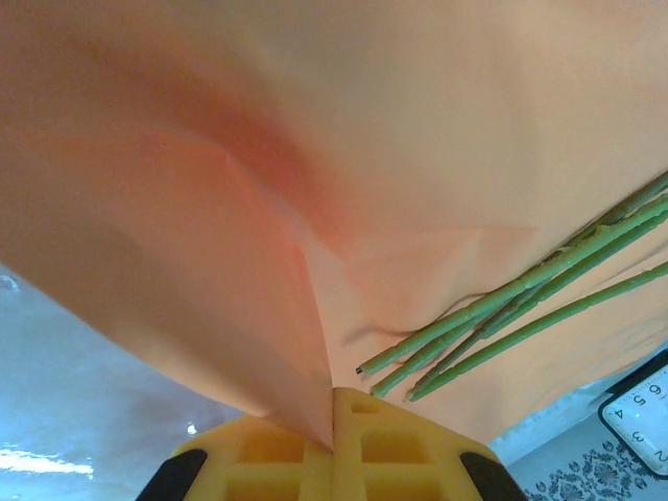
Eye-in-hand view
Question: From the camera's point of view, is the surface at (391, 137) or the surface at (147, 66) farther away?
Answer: the surface at (391, 137)

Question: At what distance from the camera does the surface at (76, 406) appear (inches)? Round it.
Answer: around 5 inches

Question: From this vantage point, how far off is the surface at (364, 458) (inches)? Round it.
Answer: around 3 inches

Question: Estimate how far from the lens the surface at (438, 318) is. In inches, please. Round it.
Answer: around 7 inches

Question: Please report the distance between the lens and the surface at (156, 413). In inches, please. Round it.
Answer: around 5 inches

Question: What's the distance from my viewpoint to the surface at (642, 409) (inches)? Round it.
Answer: around 19 inches

